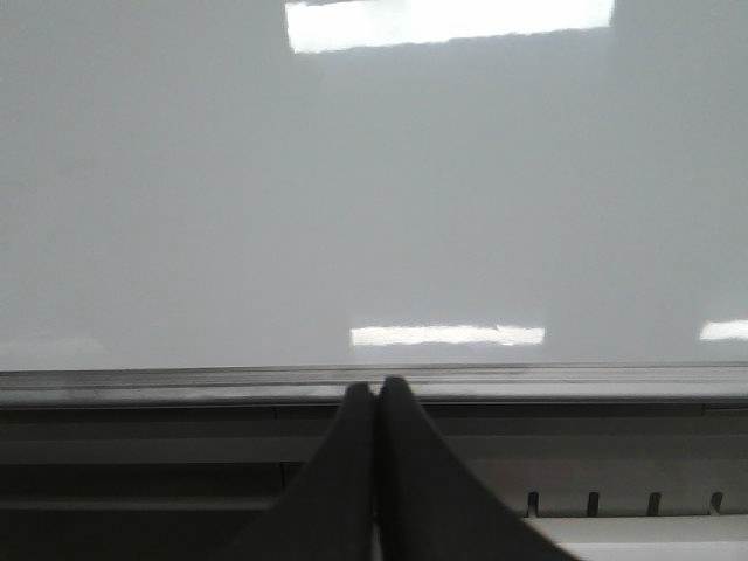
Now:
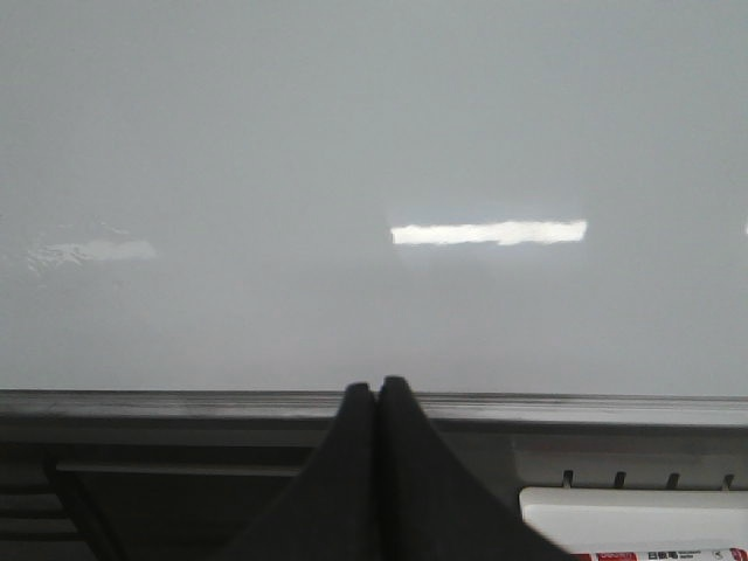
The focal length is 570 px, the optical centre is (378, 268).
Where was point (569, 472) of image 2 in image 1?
[534, 495]
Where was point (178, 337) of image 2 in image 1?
[69, 305]
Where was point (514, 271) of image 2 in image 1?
[462, 220]
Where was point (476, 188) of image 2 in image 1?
[419, 129]
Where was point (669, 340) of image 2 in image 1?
[635, 296]
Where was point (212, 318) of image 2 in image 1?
[112, 281]
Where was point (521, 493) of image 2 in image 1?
hidden
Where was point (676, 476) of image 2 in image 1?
[657, 496]
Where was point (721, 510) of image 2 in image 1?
[712, 541]
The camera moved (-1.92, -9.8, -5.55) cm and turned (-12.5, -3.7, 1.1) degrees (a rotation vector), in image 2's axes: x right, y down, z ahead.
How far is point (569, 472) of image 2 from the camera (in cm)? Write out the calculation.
In image 1: (534, 495)
Lens distortion: small
Without the rotation = (534, 495) rotated by (12.5, 3.7, -1.1) degrees = (567, 360)
Parallax in y = 360 - 472 = -112 px
Pixels from centre = 360 - 268 = 92 px
Depth = (focal length * move down - pixels from centre * move ahead) / parallax = (570 * (-9.8) - 92 * (-5.55)) / (-112) = (-5586 - (-510.6)) / (-112) = -5075.4 / (-112) = 45.3 cm
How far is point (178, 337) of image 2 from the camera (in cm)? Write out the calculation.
In image 1: (69, 305)
Lens distortion: small
Without the rotation = (69, 305) rotated by (12.5, 3.7, -1.1) degrees = (112, 186)
Parallax in y = 186 - 337 = -151 px
Pixels from centre = 186 - 268 = -82 px
Depth = (focal length * move down - pixels from centre * move ahead) / parallax = (570 * (-9.8) - (-82) * (-5.55)) / (-151) = (-5586 - 455.1) / (-151) = -6041.1 / (-151) = 40.0 cm
